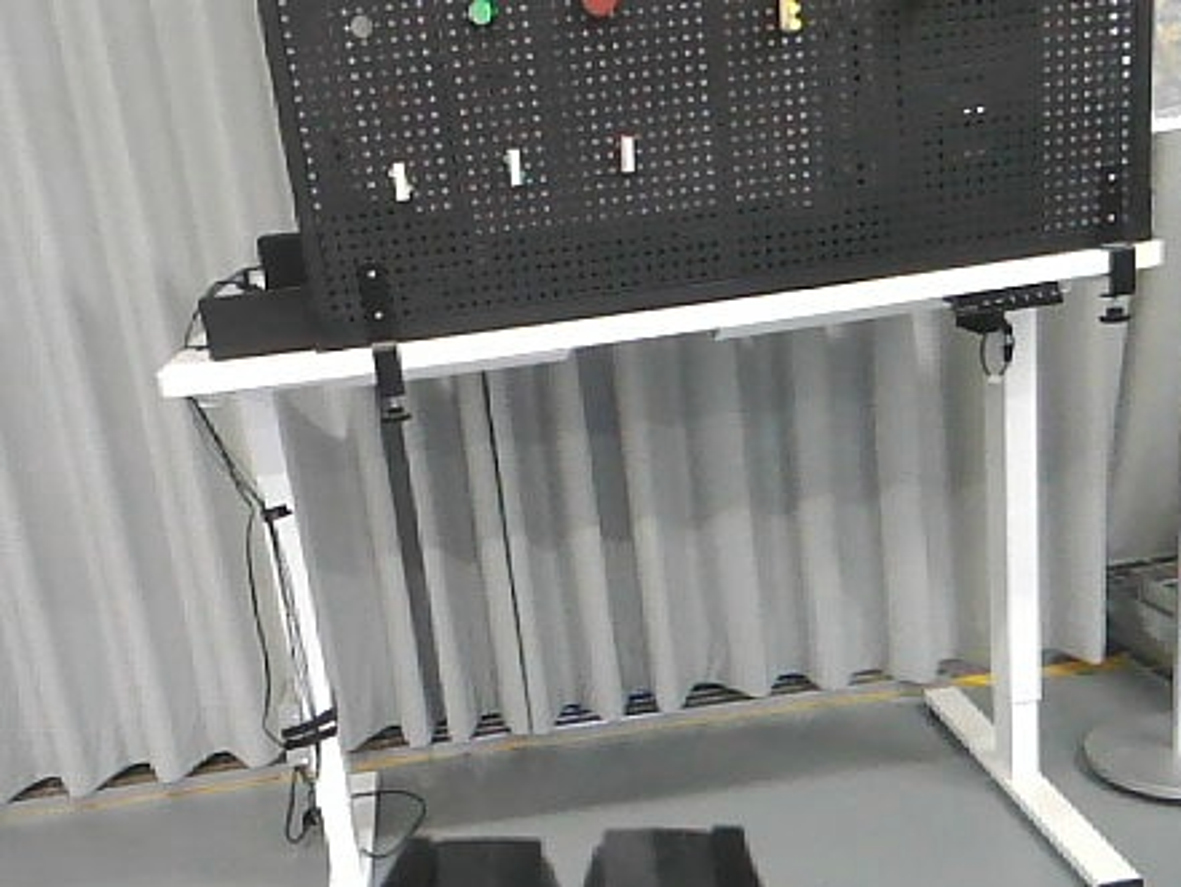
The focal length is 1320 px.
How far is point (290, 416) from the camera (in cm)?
222.7
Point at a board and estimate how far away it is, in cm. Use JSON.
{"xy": [812, 162], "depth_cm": 149.8}
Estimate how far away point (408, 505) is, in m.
2.247
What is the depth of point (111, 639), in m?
2.337
